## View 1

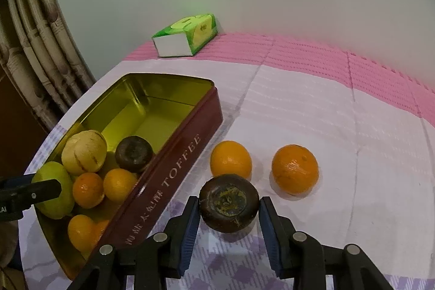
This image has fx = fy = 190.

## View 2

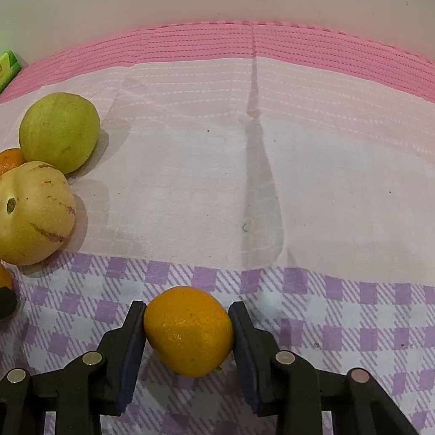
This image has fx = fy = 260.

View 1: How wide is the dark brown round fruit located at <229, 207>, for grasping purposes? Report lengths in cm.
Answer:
3.6cm, roughly.
